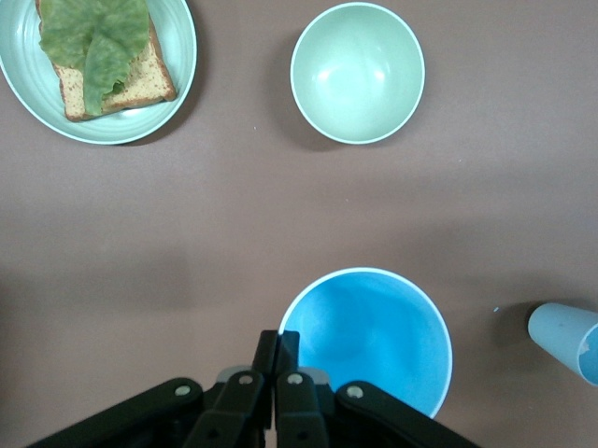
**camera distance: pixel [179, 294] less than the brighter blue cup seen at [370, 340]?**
No

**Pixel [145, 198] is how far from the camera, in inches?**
16.5 inches from the camera.

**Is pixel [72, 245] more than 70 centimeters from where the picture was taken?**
No

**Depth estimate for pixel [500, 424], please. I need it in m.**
0.497 meters or so.

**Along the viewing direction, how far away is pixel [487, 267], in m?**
Approximately 0.458 meters.

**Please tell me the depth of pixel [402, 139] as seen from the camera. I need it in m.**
Somewhere near 0.425 meters.

